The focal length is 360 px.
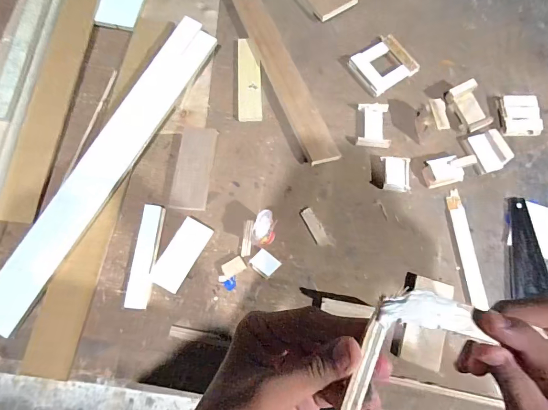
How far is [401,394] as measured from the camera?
24.31 inches

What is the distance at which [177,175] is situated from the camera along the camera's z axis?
2.399 feet

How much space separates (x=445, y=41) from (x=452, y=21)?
0.06 meters

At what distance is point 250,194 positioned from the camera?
732 mm

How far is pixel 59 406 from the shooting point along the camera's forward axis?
1.33 metres

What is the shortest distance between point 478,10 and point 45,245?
1067mm

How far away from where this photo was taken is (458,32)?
31.58 inches

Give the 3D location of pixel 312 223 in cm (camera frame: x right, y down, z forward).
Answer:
(7.7, 3.7, 70.5)

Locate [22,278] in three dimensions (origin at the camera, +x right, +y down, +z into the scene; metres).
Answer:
(-0.483, 0.142, 0.689)

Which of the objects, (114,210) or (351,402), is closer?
(351,402)

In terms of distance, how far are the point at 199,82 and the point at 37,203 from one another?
43.4 centimetres

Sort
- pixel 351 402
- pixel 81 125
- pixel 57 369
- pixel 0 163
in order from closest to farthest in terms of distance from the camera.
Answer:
1. pixel 351 402
2. pixel 57 369
3. pixel 0 163
4. pixel 81 125

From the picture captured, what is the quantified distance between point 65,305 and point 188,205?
0.29m

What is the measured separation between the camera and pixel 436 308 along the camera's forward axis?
0.663 feet

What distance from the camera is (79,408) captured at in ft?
4.35

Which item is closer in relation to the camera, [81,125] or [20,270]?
[20,270]

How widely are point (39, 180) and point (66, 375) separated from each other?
0.39 meters

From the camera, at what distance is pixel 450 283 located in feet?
2.15

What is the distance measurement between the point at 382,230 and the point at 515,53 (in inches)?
20.58

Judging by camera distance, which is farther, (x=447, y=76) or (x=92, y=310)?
(x=447, y=76)

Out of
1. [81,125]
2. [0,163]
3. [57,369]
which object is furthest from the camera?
[81,125]

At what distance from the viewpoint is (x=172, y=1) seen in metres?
0.86

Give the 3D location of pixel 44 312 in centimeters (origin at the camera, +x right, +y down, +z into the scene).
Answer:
(-42.8, 20.0, 67.0)
